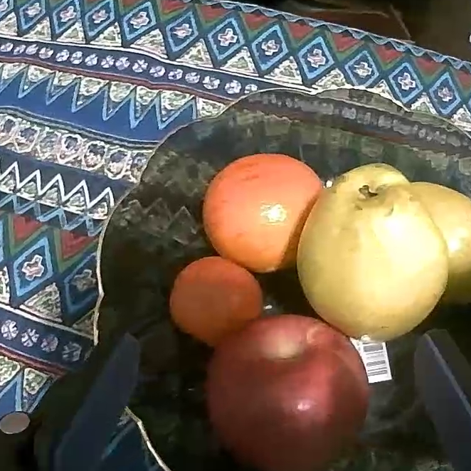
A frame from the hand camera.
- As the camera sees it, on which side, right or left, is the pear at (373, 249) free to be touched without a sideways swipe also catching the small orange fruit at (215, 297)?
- Right
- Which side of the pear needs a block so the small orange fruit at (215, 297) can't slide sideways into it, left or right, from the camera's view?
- Left
